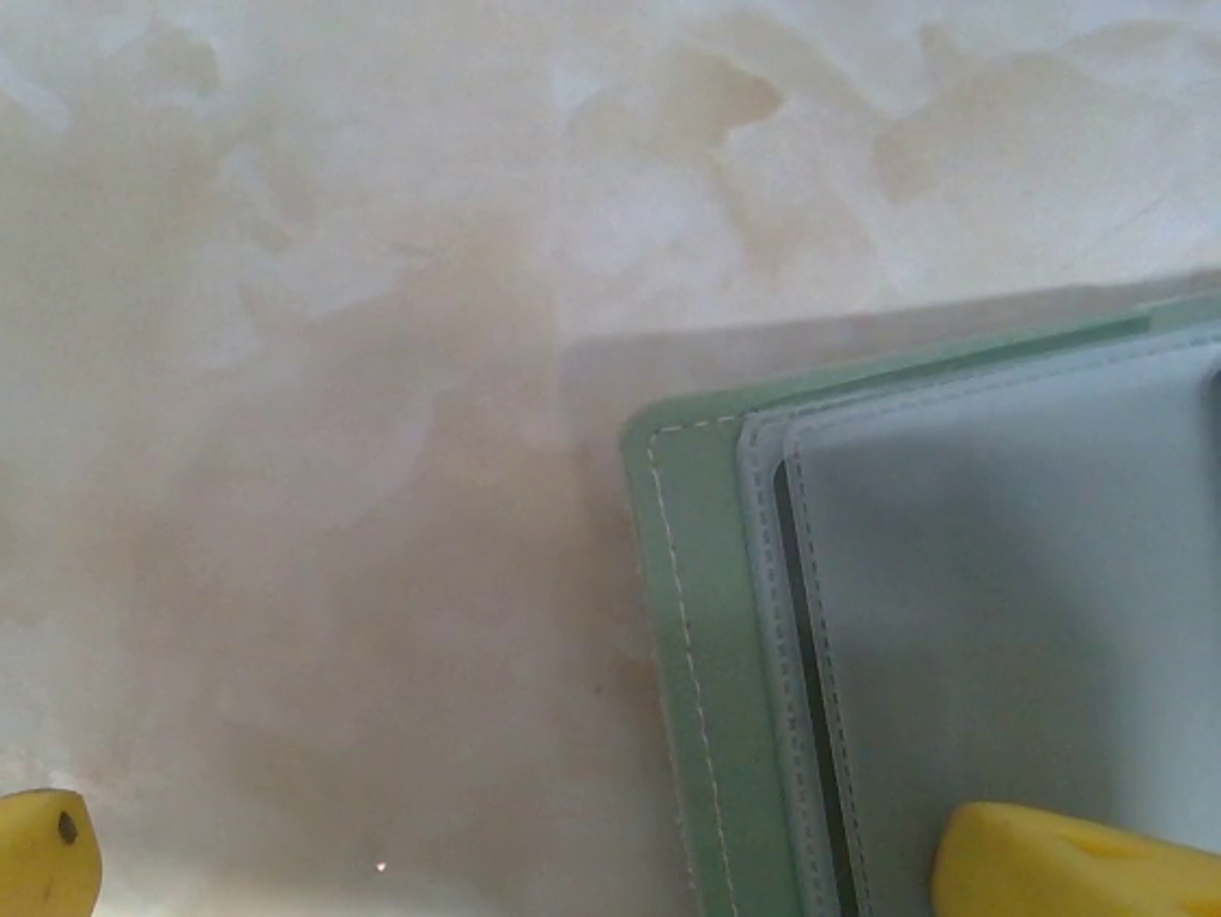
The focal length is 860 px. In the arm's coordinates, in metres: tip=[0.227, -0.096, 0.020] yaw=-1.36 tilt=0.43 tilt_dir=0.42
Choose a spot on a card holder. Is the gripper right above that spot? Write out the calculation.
Card holder: pixel (698, 718)
Going straight down, the gripper lands at: (528, 800)
Offset right in the picture ~ 0.021 m
Offset up in the picture ~ 0.012 m
Picture right, in the arm's axes = (cos(yaw), sin(yaw)) = (cos(-1.36), sin(-1.36)) = (0.209, -0.978)
Picture up, in the arm's axes = (-sin(yaw), cos(yaw)) = (0.978, 0.209)
Move = offset right * picture right + offset up * picture up = 0.021 * (0.209, -0.978) + 0.012 * (0.978, 0.209) = (0.016, -0.018) m
Target = tip + move = (0.227, -0.096) + (0.016, -0.018) = (0.243, -0.114) m
Distance to move = sqrt(0.016**2 + (-0.018)**2) = 0.024 m
Lined up (within 0.02 m)? 0.024 >= 0.02, so no
